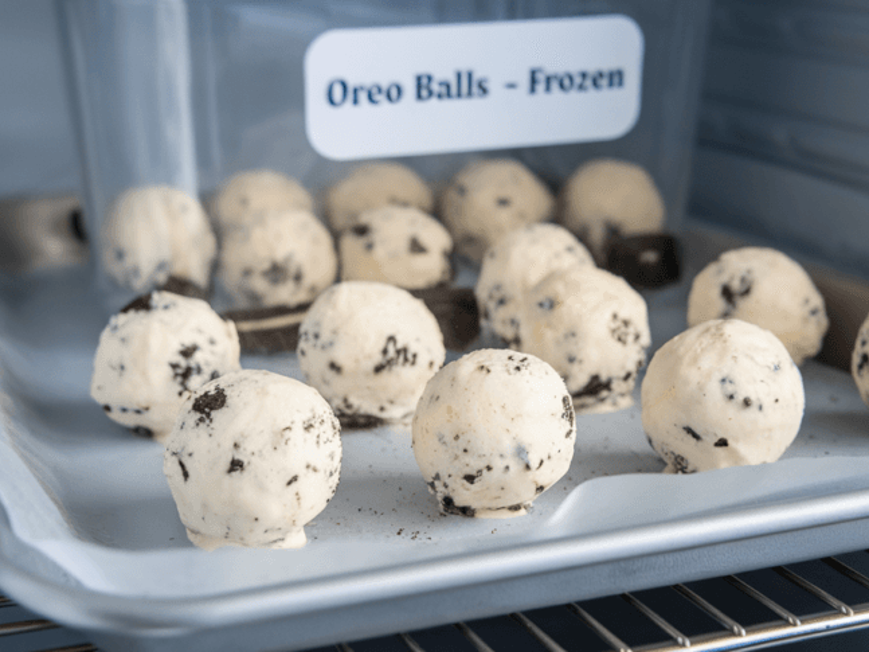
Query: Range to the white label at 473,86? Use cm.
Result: 51.1 centimeters.
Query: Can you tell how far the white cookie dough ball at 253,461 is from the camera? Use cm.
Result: 40.2 centimeters.
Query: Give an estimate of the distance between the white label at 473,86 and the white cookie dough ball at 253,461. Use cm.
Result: 14.9 centimeters.
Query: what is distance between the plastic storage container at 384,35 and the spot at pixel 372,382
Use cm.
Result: 9.8 centimeters.
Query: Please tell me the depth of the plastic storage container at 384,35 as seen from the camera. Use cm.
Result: 50.0 centimeters.
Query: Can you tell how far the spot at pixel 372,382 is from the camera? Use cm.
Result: 46.1 centimeters.
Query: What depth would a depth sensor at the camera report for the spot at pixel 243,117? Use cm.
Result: 51.1 centimeters.
